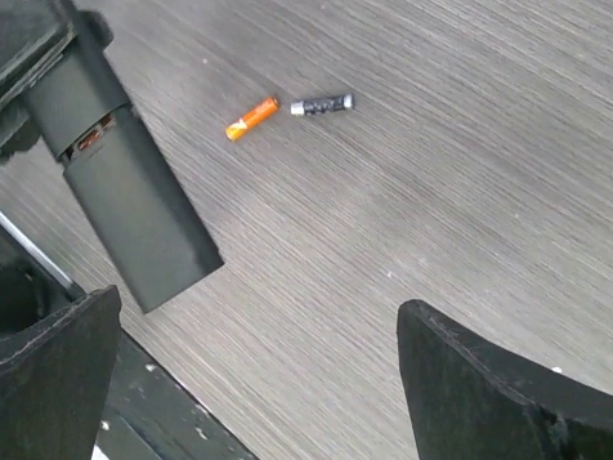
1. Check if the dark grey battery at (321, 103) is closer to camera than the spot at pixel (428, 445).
no
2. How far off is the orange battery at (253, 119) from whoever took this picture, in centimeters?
39.0cm
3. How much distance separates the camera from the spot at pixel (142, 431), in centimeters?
44.7cm
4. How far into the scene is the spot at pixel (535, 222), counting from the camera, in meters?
0.342m
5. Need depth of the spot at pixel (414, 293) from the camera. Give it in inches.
14.5in
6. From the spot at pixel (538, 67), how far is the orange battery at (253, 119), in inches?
7.2in
